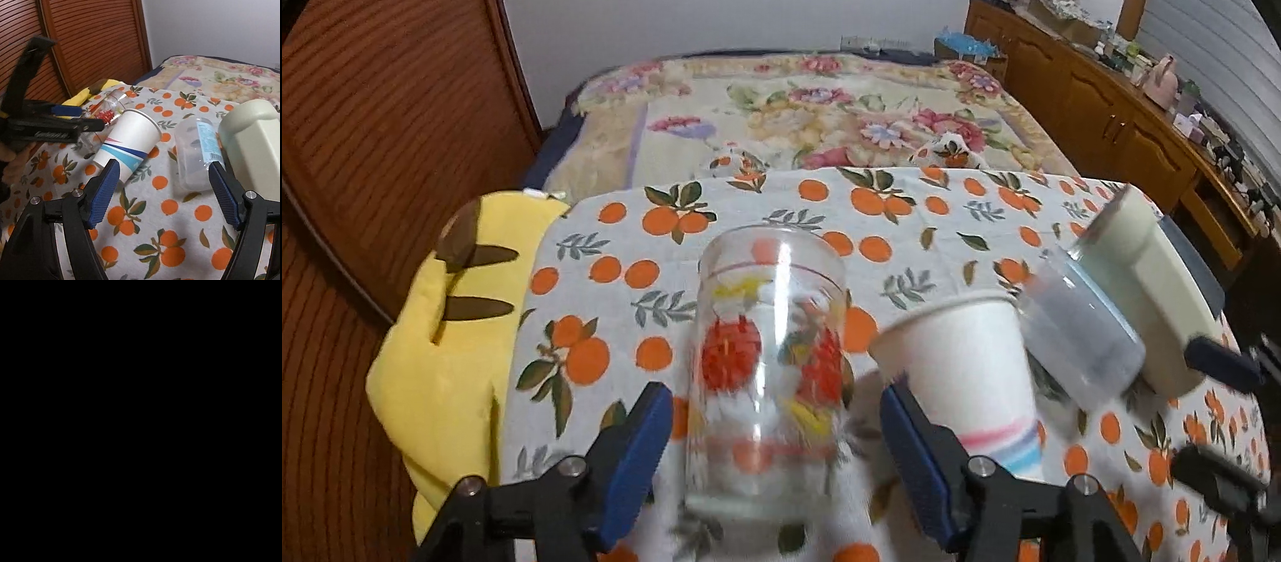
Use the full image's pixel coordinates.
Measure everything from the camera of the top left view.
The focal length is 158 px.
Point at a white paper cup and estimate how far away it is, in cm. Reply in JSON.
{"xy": [130, 143], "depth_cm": 18.7}
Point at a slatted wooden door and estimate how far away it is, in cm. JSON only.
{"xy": [78, 15], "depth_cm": 59.3}
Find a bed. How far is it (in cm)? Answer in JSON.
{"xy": [245, 79], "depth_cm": 93.3}
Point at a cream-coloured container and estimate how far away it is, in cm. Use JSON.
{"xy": [263, 150], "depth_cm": 13.0}
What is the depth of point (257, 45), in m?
1.532
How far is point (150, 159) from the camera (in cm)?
22.8
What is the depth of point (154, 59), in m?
2.325
